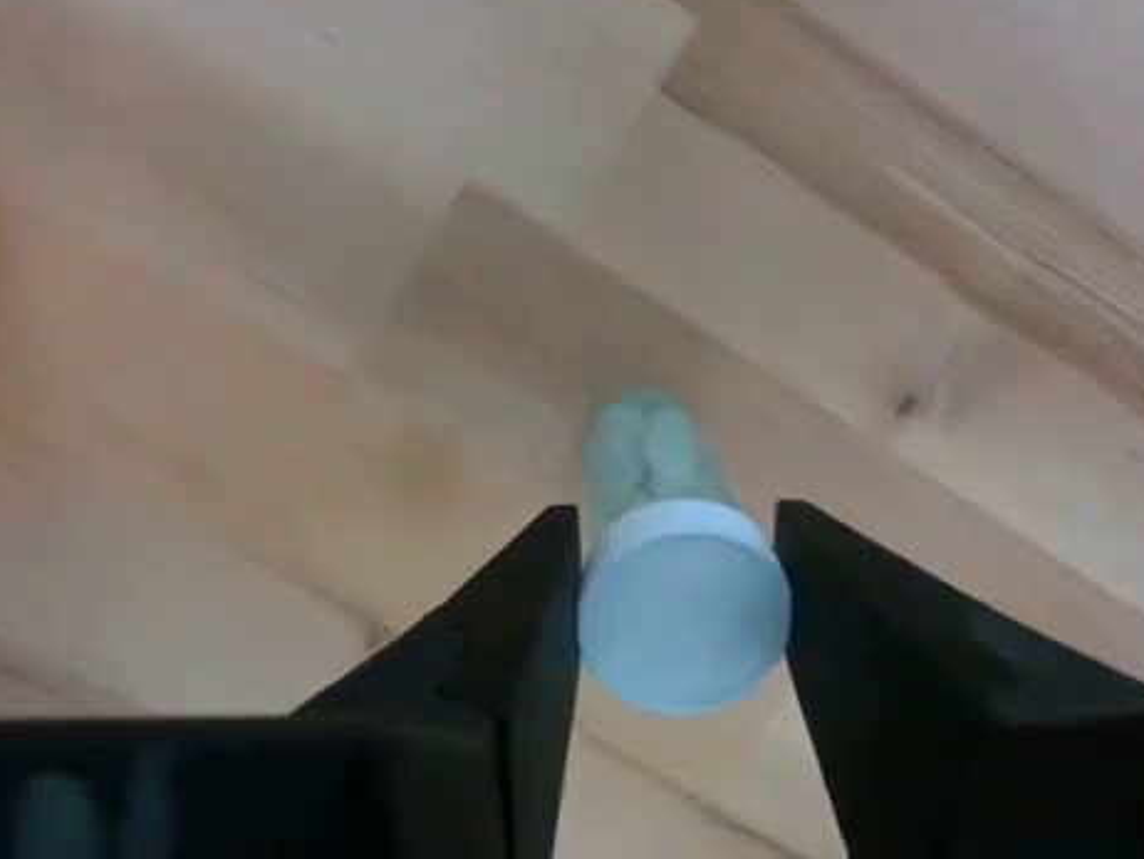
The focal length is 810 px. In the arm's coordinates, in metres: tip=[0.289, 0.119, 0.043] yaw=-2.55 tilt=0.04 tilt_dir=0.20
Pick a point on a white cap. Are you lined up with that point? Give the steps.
White cap: pixel (684, 607)
Going straight down, the gripper lands at: (696, 544)
Error right in the image ≈ -0.002 m
Error up in the image ≈ -0.002 m
Image right, in the arm's axes = (cos(yaw), sin(yaw)) = (cos(-2.55), sin(-2.55)) = (-0.830, -0.558)
Image up, in the arm's axes = (-sin(yaw), cos(yaw)) = (0.558, -0.830)
Move = error right × image right + error up × image up = -0.002 × (-0.830, -0.558) + (-0.002) × (0.558, -0.830) = (0.001, 0.003) m
New position = tip + move = (0.289, 0.119) + (0.001, 0.003) = (0.290, 0.122) m
Length of the move = √(0.001² + 0.003²) = 0.003 m
Lined up (within 0.02 m)? 0.003 < 0.02, so yes
